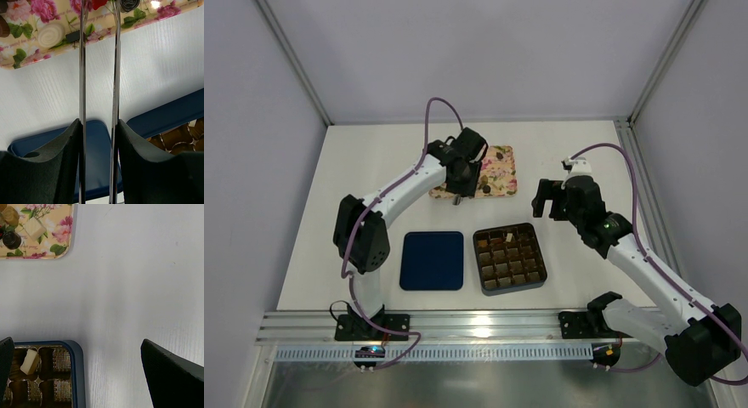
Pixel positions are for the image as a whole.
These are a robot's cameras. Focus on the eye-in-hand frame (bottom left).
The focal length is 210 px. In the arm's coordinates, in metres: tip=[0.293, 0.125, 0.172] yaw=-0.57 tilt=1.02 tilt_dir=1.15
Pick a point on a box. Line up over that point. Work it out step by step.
Box: pixel (75, 405)
Going straight down, the gripper lands at: (103, 345)
Offset right in the picture ≈ -0.027 m
Offset up in the picture ≈ -0.071 m
Picture right, in the arm's axes = (cos(yaw), sin(yaw)) = (cos(-0.57), sin(-0.57)) = (0.842, -0.540)
Picture up, in the arm's axes = (-sin(yaw), cos(yaw)) = (0.540, 0.842)
Move = offset right * picture right + offset up * picture up = -0.027 * (0.842, -0.540) + (-0.071) * (0.540, 0.842) = (-0.061, -0.045) m
Target = tip + move = (0.293, 0.125) + (-0.061, -0.045) = (0.232, 0.080) m
Distance to move = sqrt((-0.061)^2 + (-0.045)^2) = 0.076 m
Lined up to begin with (within 0.02 m)? 0.076 >= 0.02, so no
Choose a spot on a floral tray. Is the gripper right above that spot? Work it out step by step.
Floral tray: pixel (61, 250)
Going straight down, the gripper lands at: (103, 345)
Offset right in the picture ≈ -0.064 m
Offset up in the picture ≈ 0.146 m
Picture right, in the arm's axes = (cos(yaw), sin(yaw)) = (cos(-0.57), sin(-0.57)) = (0.842, -0.540)
Picture up, in the arm's axes = (-sin(yaw), cos(yaw)) = (0.540, 0.842)
Move = offset right * picture right + offset up * picture up = -0.064 * (0.842, -0.540) + 0.146 * (0.540, 0.842) = (0.025, 0.157) m
Target = tip + move = (0.293, 0.125) + (0.025, 0.157) = (0.318, 0.282) m
Distance to move = sqrt(0.025^2 + 0.157^2) = 0.159 m
Lined up (within 0.02 m)? 0.159 >= 0.02, so no
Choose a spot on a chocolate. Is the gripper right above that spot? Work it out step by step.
Chocolate: pixel (32, 227)
Going straight down, the gripper lands at: (103, 345)
Offset right in the picture ≈ -0.103 m
Offset up in the picture ≈ 0.177 m
Picture right, in the arm's axes = (cos(yaw), sin(yaw)) = (cos(-0.57), sin(-0.57)) = (0.842, -0.540)
Picture up, in the arm's axes = (-sin(yaw), cos(yaw)) = (0.540, 0.842)
Move = offset right * picture right + offset up * picture up = -0.103 * (0.842, -0.540) + 0.177 * (0.540, 0.842) = (0.009, 0.205) m
Target = tip + move = (0.293, 0.125) + (0.009, 0.205) = (0.302, 0.330) m
Distance to move = sqrt(0.009^2 + 0.205^2) = 0.205 m
Lined up (within 0.02 m)? 0.205 >= 0.02, so no
